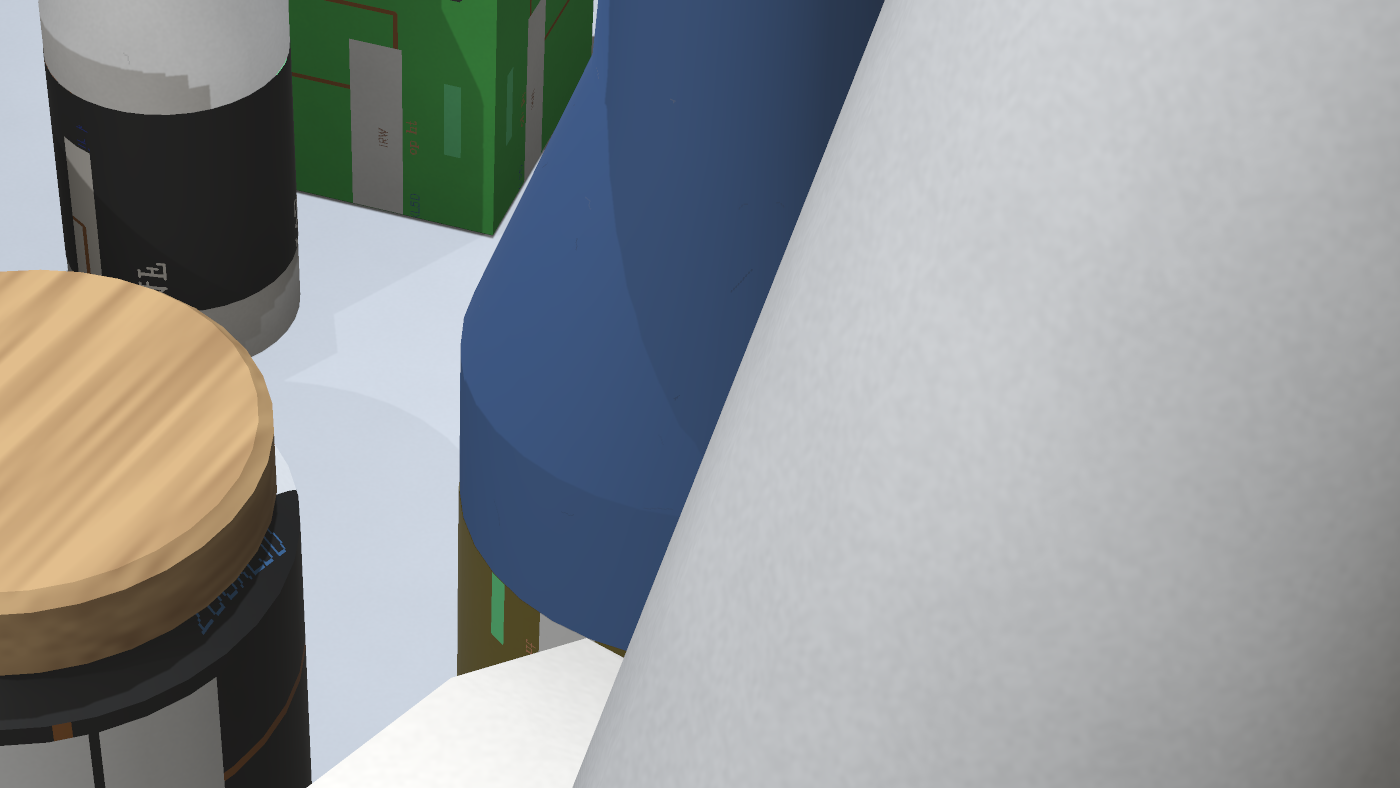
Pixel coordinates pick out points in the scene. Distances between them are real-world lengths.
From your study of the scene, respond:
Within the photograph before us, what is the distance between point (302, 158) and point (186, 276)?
0.061 metres

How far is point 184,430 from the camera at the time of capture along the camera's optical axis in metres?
0.372

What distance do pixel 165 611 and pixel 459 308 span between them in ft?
0.642

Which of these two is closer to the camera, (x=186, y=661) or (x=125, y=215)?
(x=186, y=661)

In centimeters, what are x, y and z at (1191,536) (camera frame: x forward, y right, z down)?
(14.8, 2.6, 0.8)

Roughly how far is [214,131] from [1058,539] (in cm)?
36.5

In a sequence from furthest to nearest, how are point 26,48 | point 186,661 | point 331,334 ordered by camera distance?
point 26,48
point 331,334
point 186,661

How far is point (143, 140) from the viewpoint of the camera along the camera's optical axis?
49.2 centimetres

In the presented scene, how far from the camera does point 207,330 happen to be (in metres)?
0.388

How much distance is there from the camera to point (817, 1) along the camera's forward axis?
0.281 meters

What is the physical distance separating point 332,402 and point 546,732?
335 mm

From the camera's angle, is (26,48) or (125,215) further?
(26,48)

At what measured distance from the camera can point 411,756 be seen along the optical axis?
19.2cm

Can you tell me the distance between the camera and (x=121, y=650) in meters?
0.358

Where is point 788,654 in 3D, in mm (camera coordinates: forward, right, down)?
(160, 5, 15)

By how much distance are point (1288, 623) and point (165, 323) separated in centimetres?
26.4

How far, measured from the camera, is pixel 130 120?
1.606ft

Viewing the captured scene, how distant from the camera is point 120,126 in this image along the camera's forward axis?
0.491 metres

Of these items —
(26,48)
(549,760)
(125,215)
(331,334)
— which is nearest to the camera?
(549,760)

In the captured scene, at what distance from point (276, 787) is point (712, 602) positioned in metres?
0.243

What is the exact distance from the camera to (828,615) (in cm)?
15.9

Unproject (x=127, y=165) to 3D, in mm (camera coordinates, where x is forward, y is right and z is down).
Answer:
(496, -103, -41)
